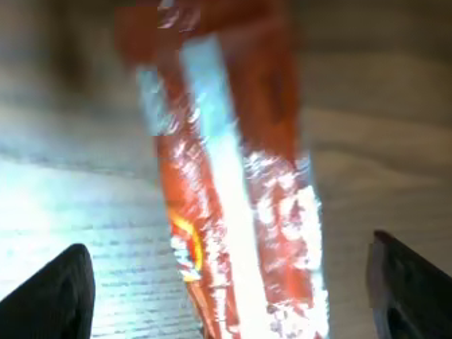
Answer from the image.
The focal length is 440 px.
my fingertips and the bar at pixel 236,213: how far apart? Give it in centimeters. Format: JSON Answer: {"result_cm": 4.2}
